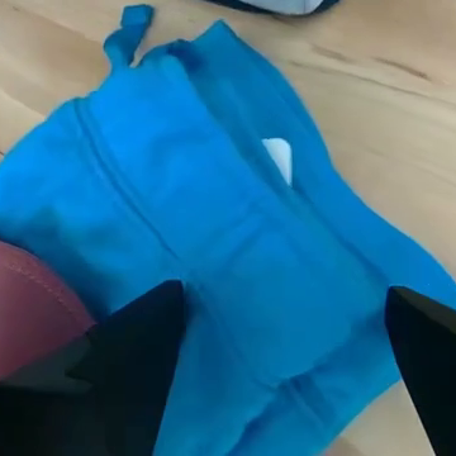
If this photo were placed immediately to the left of another photo, would the blue cloth at <138, 191> be closer to the join than to this photo's outer edge?
no

If the blue cloth at <138, 191> had to be moved to sit on the centre marker, should it go right or left?
right

